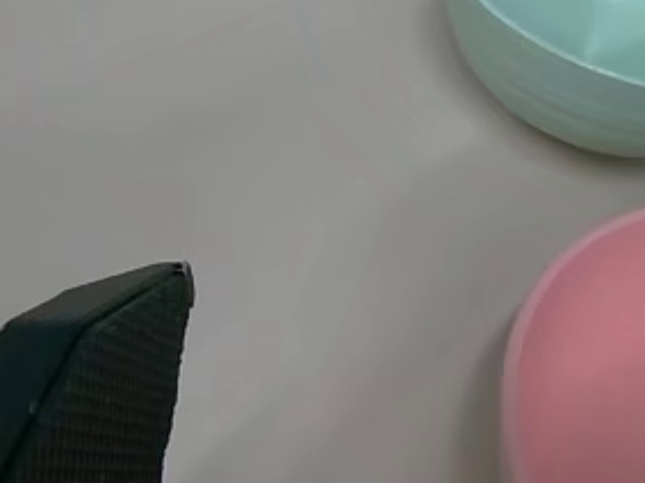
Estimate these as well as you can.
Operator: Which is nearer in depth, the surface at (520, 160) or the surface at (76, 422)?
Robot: surface at (76, 422)
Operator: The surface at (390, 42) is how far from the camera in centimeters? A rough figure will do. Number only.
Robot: 33
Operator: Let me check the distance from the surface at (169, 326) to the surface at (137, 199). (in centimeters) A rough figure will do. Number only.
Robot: 18
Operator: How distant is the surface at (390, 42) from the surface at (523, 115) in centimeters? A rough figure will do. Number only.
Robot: 6
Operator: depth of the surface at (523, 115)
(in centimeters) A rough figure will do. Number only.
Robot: 29
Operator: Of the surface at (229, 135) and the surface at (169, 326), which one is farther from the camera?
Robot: surface at (229, 135)
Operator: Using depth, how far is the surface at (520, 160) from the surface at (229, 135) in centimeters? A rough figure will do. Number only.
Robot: 10
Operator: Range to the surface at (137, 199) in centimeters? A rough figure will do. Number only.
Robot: 27
